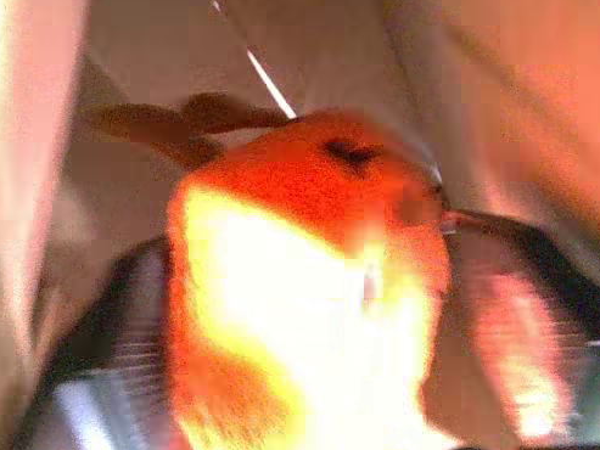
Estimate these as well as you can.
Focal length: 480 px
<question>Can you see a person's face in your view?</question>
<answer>No, there is no person's face in view.</answer>
<question>How far is the point at column 579, row 331 to the point at column 150, row 246? I need it in centimetres.</question>
<answer>7.2 centimetres</answer>
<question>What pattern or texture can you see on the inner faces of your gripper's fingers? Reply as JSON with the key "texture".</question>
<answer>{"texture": "fine parallel ridges"}</answer>
<question>How far is it from the orange plush toy near column 302, row 274 over to the point at column 263, row 150? I need it in centimetres.</question>
<answer>2.8 centimetres</answer>
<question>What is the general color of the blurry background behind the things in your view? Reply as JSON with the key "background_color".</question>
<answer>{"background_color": "brown"}</answer>
<question>What's the distance between the point at column 155, row 339 and the point at column 291, row 395? I need it in centimetres.</question>
<answer>2.5 centimetres</answer>
